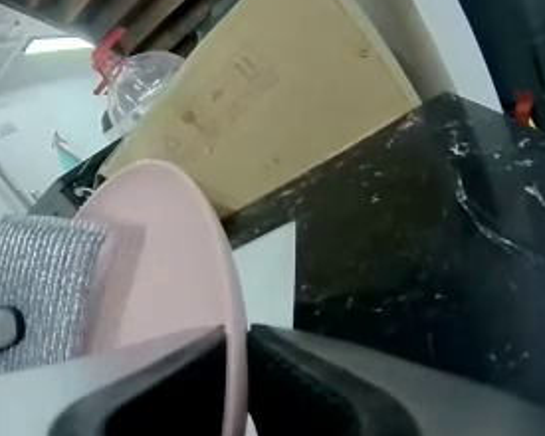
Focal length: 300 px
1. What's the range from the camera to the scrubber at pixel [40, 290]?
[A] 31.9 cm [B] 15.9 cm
B
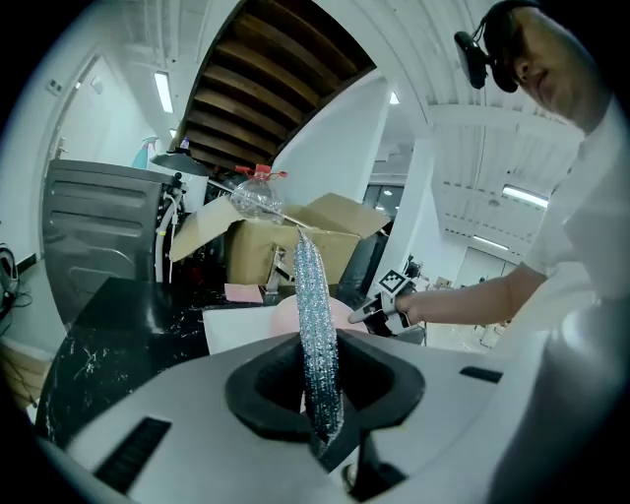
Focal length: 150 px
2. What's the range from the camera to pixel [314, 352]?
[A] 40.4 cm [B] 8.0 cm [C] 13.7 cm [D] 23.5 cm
B
